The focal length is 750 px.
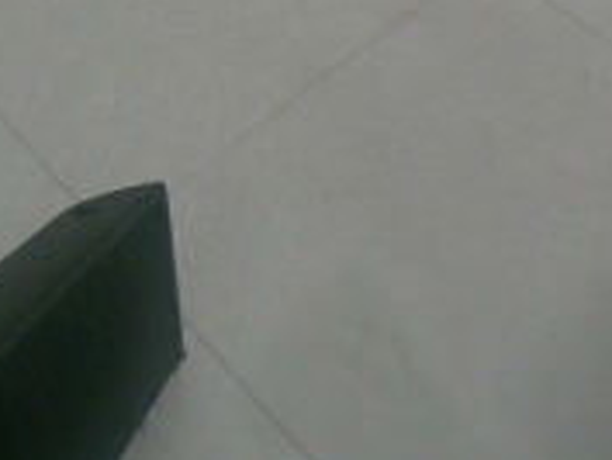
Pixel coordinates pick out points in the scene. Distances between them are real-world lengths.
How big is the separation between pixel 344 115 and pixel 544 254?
0.045m

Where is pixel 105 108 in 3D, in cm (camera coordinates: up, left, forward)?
(2.3, 3.6, 14.5)

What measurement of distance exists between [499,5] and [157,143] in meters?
0.073

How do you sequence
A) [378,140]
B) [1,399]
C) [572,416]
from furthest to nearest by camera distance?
[378,140], [572,416], [1,399]

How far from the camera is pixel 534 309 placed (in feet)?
0.397

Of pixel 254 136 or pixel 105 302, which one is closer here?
pixel 105 302

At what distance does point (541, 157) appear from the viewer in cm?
13.3

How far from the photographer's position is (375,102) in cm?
14.1

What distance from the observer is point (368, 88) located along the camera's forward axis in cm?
14.2

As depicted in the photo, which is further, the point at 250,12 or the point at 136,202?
the point at 250,12

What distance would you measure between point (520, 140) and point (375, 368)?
50 millimetres

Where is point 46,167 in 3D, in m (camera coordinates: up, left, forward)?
(0.011, 0.045, 0.140)

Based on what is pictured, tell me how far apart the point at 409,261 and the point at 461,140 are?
0.026 meters

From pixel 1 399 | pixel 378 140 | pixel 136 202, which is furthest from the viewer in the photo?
pixel 378 140

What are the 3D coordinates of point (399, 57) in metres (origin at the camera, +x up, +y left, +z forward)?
(0.034, -0.018, 0.145)

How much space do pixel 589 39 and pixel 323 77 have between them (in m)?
0.054

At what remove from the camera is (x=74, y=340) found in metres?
0.076

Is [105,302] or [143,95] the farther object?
[143,95]

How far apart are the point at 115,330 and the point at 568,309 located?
73 mm

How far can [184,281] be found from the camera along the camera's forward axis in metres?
0.130

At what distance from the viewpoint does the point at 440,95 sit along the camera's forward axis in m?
0.140

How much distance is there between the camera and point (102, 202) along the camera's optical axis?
90 mm

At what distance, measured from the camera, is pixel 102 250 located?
0.265ft
